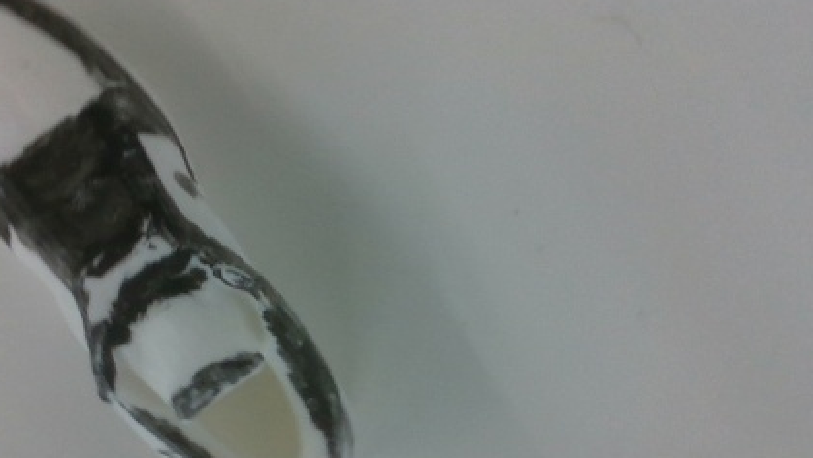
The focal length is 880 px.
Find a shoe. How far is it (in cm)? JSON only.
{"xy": [132, 270], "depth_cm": 20.7}
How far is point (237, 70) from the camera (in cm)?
26.8
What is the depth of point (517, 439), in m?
0.29
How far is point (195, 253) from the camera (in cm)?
20.6
